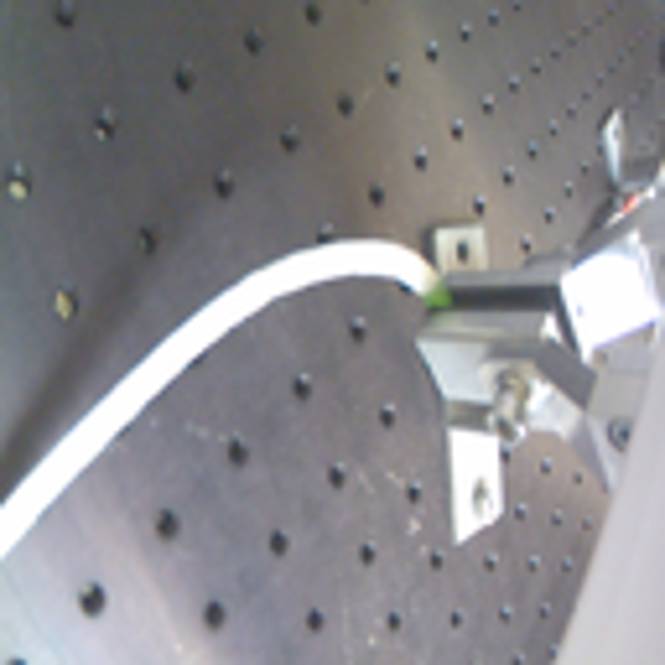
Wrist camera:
Tell me the depth offset from pixel (246, 641) to pixel (641, 75). Answer in a sentence.
The extra depth of pixel (641, 75) over pixel (246, 641) is 7.4 inches.

distance camera pixel (225, 96)
Answer in a sentence.
Pixel (225, 96) appears at a camera distance of 5.7 inches.

Pixel (251, 501) to pixel (641, 75), how far? Answer in a sentence.
The estimated distance from pixel (641, 75) to pixel (251, 501) is 13.7 inches.

Any idea how far pixel (433, 132) is from pixel (96, 428)? Answer in a sentence.
The 3D distance between pixel (433, 132) and pixel (96, 428) comes to 5.6 inches.

depth check: pixel (96, 428) vs pixel (251, 501), which is farther
Answer in a sentence.
Between pixel (96, 428) and pixel (251, 501), the one lying at greater depth is pixel (251, 501).

Has pixel (433, 132) got more than 5 inches of space between it and the camera?
yep

Pixel (241, 38) from pixel (246, 641), distance? Answer in a sentence.
As the crow flies, pixel (241, 38) to pixel (246, 641) is 5.0 inches.

